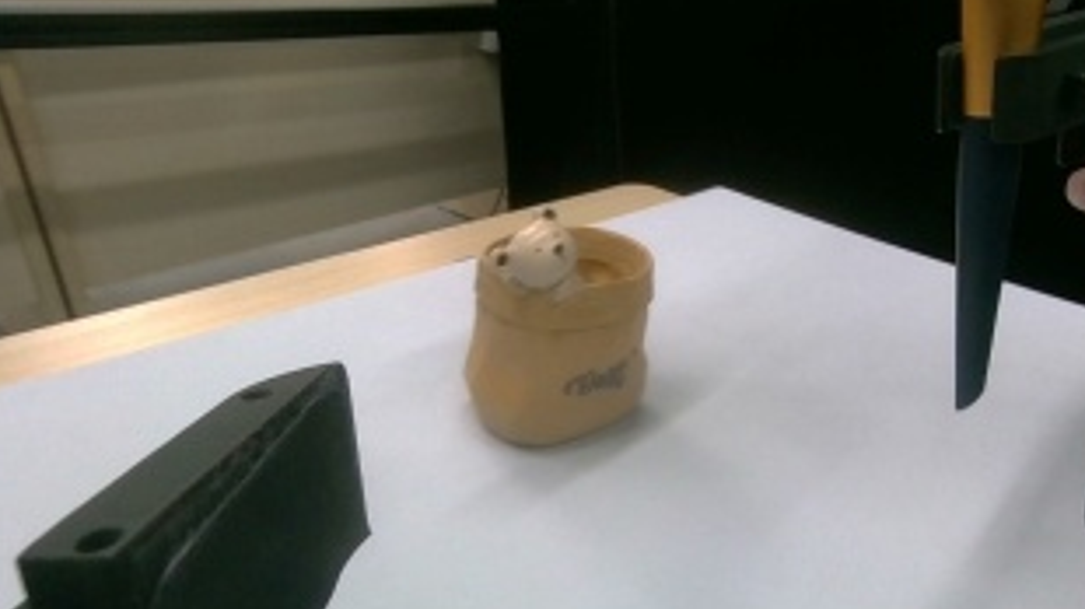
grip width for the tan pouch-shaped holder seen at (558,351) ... 72 mm
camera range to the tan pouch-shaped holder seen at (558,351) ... 309 mm
